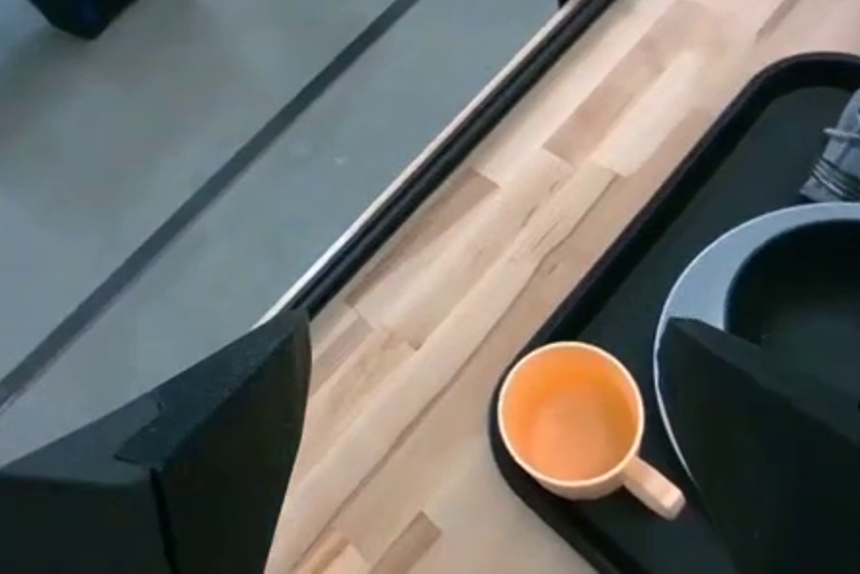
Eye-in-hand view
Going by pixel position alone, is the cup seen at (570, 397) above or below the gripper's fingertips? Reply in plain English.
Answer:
The cup seen at (570, 397) appears below the gripper's fingertips in the image.
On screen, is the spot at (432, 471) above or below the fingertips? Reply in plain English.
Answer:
The spot at (432, 471) appears below the fingertips in the camera image.
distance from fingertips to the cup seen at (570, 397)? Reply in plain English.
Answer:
34.8 centimeters in a straight line.
